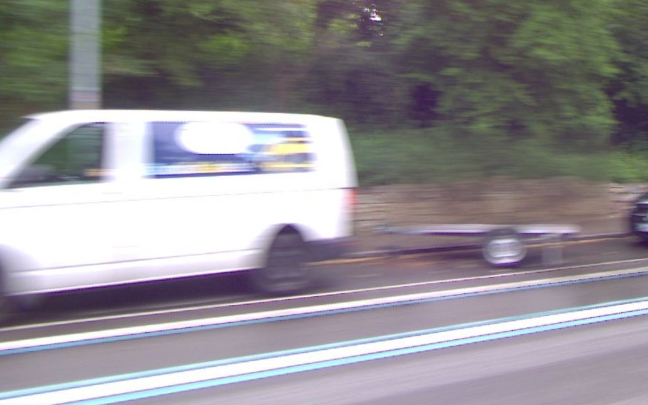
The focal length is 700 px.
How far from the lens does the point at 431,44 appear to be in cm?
1602

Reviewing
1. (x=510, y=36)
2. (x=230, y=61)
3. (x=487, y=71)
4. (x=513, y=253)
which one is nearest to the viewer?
(x=513, y=253)

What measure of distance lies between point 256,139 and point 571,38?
9282 millimetres

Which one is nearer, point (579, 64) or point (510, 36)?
point (510, 36)

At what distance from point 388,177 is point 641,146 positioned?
874 cm

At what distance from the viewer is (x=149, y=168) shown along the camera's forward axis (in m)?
7.14

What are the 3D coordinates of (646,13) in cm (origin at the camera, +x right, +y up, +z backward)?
(969, 543, -1974)

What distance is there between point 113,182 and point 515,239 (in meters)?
5.35

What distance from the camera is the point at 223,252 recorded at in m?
7.50

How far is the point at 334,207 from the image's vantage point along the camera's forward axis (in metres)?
8.08

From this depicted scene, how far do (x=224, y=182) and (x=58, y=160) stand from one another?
164 cm

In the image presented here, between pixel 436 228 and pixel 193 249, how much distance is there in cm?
404

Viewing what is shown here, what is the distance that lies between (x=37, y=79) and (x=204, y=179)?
4.36m

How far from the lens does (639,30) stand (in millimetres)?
18635

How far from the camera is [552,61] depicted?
13868 millimetres

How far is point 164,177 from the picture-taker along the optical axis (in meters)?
7.18

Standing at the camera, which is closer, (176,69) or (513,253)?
(513,253)

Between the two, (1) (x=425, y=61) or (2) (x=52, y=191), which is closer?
(2) (x=52, y=191)

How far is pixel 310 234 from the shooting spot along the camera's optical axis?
8.03 meters

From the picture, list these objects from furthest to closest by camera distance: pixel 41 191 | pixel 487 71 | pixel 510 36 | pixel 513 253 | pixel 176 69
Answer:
pixel 487 71 > pixel 510 36 > pixel 176 69 > pixel 513 253 > pixel 41 191

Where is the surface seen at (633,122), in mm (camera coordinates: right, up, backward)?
(8632, 2117, -18615)

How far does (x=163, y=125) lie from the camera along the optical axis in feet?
23.8

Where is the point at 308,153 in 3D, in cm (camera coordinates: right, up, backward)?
(-17, 54, -800)
